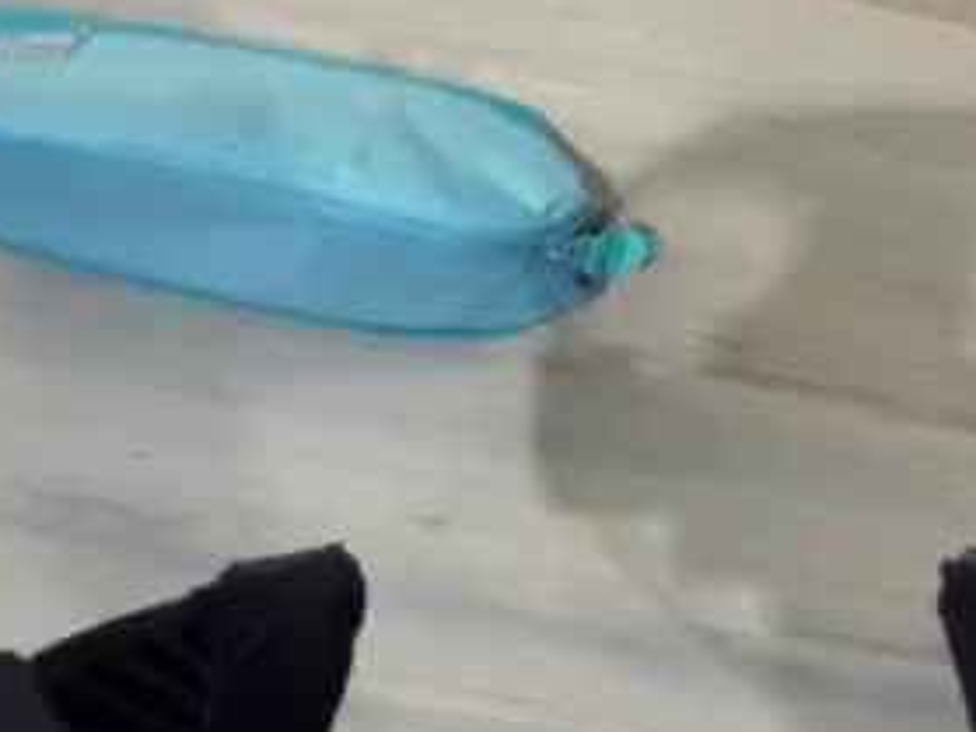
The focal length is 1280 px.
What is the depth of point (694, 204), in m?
0.452
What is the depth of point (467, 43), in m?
0.443
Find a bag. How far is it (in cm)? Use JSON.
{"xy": [323, 190], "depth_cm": 38.0}
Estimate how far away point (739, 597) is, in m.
0.481
